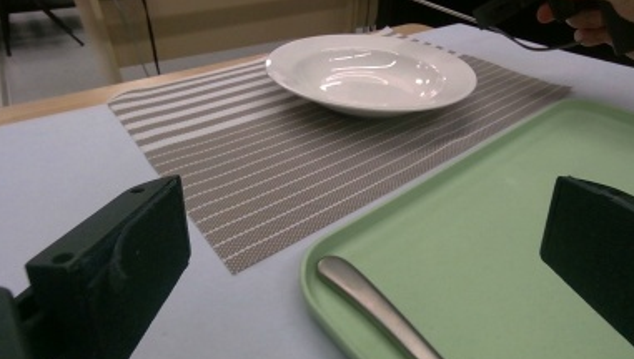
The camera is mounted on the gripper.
How far are the point at (483, 115) and the point at (333, 285) from each other? (Unit: mm) Answer: Somewhere around 266 millimeters.
Kindly provide the distance between the point at (398, 157) and the point at (288, 110). (Unit: mm) Answer: That's roughly 124 millimeters.
Need to know the nearer one: the point at (288, 110) or the point at (398, 157). Answer: I'd say the point at (398, 157).
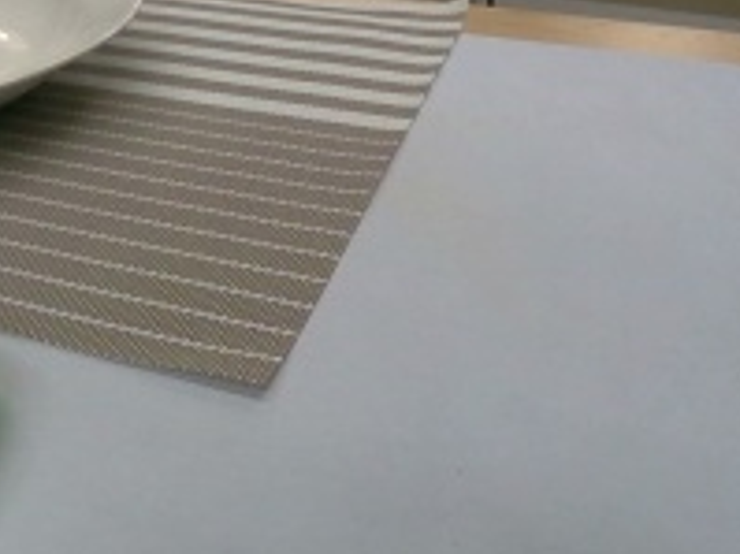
How far are the point at (619, 414) and the point at (563, 410) from each other? (Unit: mm) Answer: Somewhere around 14 millimeters.
Kindly provide the distance between the point at (35, 139) and the point at (622, 42). (Unit: mm) Answer: That's roughly 317 millimeters.
Need to know the nearer one: the point at (563, 410) or the point at (682, 105). Answer: I'd say the point at (563, 410).
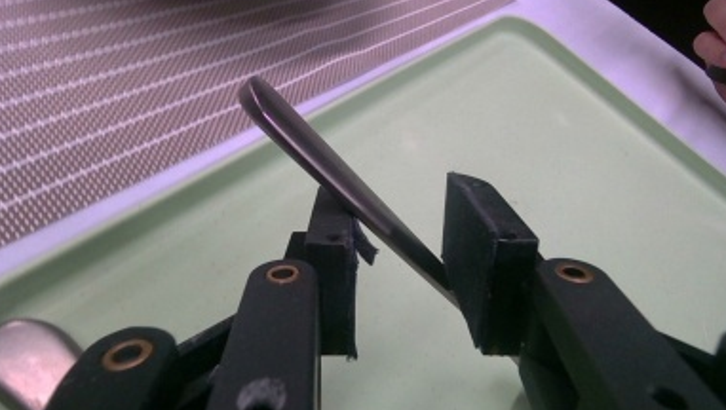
How far are the point at (658, 293) and the point at (592, 321) from each other? (Unit: mm) Answer: Somewhere around 192 millimeters.
Kindly provide the distance between the point at (531, 198) and the point at (341, 346). (Unit: mm) Answer: That's roughly 165 millimeters.
Need to know the nearer one: the point at (341, 346) or the point at (78, 160). Answer: I'd say the point at (341, 346).
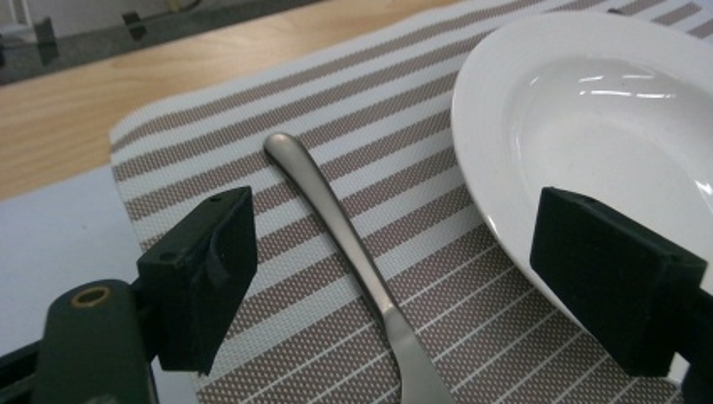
How far are the point at (461, 90) and the point at (44, 241) from each other? (Unit: mm) Answer: Somewhere around 197 millimeters.
Kindly provide the distance between the point at (160, 249) and the point at (589, 51). (Unit: mm) Answer: That's roughly 244 millimeters.
Need to know the nearer one: the point at (308, 164) or the point at (580, 216). Answer: I'd say the point at (580, 216).
